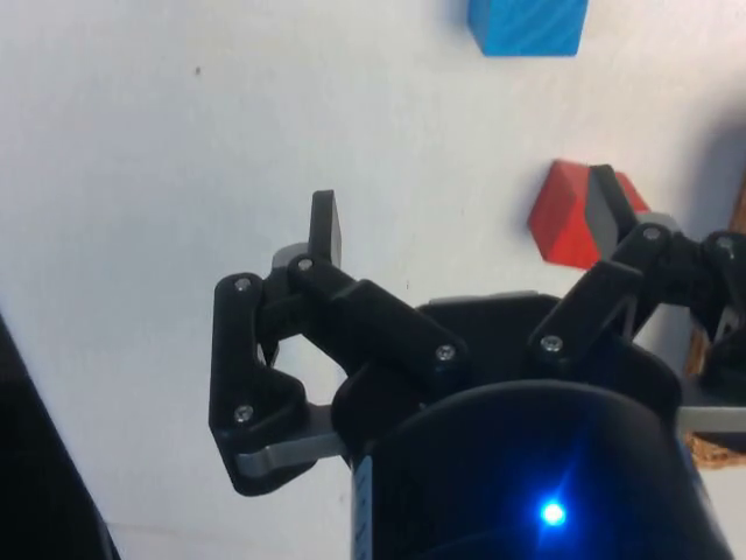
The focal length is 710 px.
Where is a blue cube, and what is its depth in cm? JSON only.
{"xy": [527, 26], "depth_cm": 35.1}
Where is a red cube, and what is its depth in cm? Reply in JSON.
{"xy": [574, 217], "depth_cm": 42.3}
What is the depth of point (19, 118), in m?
0.418
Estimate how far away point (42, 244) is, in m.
0.471
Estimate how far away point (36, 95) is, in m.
0.410
